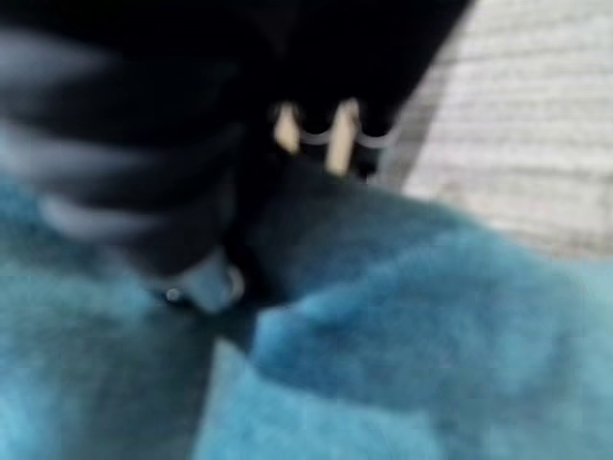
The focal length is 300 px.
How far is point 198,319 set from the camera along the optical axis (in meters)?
0.12

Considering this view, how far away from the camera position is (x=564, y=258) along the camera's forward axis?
240mm

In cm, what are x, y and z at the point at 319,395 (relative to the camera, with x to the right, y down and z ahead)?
(1.0, 5.2, 10.5)

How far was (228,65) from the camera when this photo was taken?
0.05 m

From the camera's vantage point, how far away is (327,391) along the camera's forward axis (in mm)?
106

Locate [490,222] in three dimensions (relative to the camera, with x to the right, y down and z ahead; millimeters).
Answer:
(184, -20, 281)

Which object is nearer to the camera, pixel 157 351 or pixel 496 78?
pixel 157 351

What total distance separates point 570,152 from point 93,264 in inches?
13.98

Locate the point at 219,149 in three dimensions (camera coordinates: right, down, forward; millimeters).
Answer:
(-15, -20, 62)

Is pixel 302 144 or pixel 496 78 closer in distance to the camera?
pixel 302 144

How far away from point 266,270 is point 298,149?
2.42 inches

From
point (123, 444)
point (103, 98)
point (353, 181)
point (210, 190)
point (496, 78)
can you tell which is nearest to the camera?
point (103, 98)

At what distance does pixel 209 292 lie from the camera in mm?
88

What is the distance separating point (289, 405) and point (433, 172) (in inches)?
12.02

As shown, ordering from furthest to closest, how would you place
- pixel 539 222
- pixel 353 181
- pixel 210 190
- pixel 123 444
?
pixel 539 222, pixel 353 181, pixel 123 444, pixel 210 190

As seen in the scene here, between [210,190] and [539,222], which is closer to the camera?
[210,190]

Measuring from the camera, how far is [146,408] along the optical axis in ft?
0.33

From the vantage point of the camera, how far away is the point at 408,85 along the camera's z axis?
0.09 m

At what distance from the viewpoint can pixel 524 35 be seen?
1.028ft

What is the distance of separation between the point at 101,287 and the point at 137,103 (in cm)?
9.5

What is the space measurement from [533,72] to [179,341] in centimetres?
39.3

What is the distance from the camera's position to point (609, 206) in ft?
0.76

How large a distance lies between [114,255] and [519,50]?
0.42m
